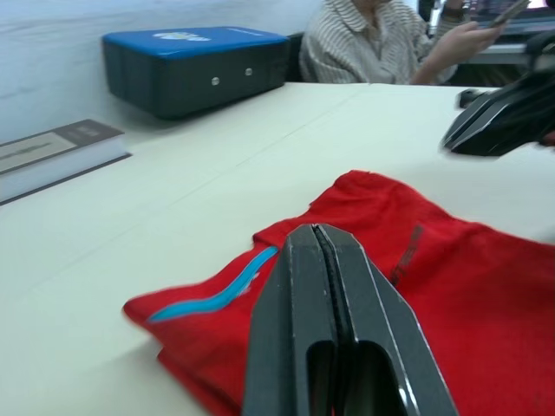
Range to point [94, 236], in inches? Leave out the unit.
12.4
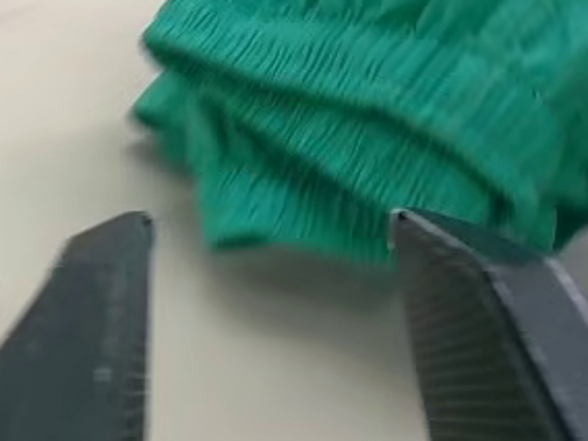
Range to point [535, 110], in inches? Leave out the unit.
8.8
